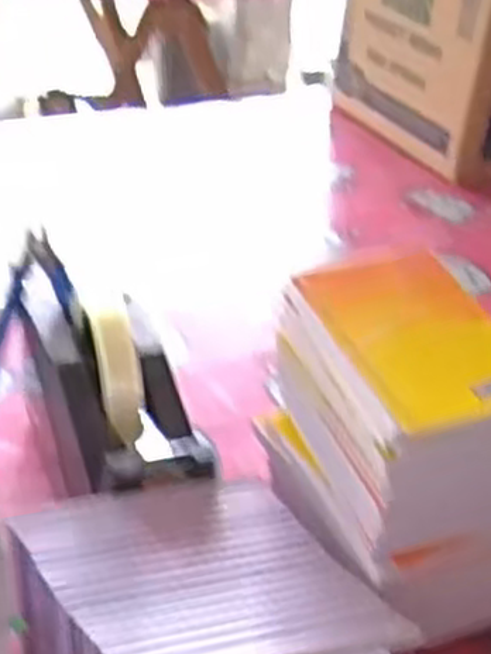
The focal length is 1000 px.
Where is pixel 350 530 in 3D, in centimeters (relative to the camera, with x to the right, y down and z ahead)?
(5.1, 10.0, 47.9)

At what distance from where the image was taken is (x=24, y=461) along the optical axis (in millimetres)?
646

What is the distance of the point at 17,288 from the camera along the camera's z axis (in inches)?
24.96

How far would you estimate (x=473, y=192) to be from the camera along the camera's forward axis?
3.665ft

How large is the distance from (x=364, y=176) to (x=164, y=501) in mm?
695

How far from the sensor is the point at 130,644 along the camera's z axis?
42.6cm

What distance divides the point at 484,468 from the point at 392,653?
0.095 m

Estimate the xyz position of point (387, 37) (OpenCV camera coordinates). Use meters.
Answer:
(0.165, -0.332, 1.185)

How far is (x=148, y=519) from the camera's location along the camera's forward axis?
19.53 inches

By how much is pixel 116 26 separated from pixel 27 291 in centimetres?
192.7

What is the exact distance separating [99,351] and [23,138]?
4.306 ft

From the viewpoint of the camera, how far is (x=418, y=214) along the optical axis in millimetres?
1051

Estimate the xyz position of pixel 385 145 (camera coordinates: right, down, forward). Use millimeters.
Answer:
(164, -209, 1182)

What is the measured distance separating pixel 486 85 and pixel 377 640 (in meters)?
0.778

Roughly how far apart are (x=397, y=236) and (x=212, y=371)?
1.047 feet

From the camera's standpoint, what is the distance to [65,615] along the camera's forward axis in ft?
1.443

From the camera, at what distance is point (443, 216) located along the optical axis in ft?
3.462

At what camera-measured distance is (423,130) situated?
3.793 feet
